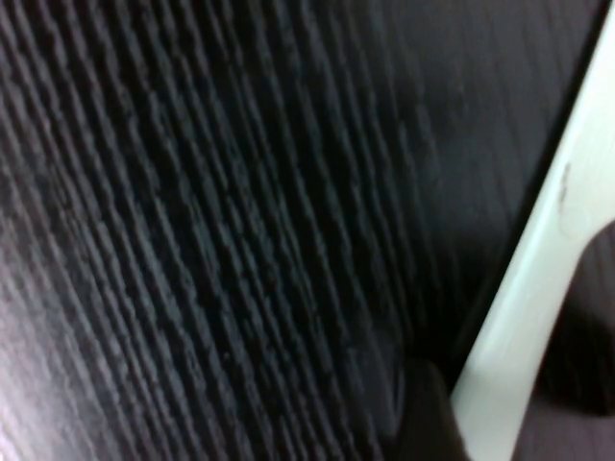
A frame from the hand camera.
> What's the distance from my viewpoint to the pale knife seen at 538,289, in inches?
4.6 inches
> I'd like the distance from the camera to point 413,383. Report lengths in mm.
100 millimeters
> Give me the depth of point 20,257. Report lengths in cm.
10.7 centimeters
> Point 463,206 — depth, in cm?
11.3 centimeters
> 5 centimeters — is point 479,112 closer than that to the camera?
No
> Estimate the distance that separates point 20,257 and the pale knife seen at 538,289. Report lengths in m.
0.099 meters
